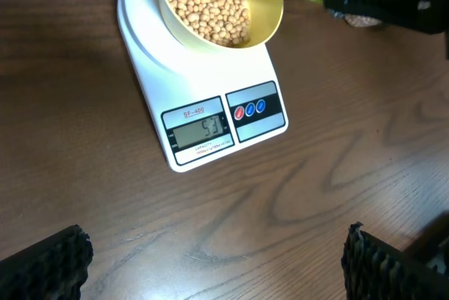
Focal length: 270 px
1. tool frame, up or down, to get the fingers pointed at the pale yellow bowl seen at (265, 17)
up
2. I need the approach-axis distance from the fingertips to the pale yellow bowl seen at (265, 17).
226 mm
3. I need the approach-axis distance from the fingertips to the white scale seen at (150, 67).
196 mm
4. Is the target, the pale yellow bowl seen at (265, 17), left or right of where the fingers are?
right
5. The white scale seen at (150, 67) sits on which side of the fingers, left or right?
left
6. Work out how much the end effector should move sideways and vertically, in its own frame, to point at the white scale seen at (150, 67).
left: 66 mm; up: 29 mm
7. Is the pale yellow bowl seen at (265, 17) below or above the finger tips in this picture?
above
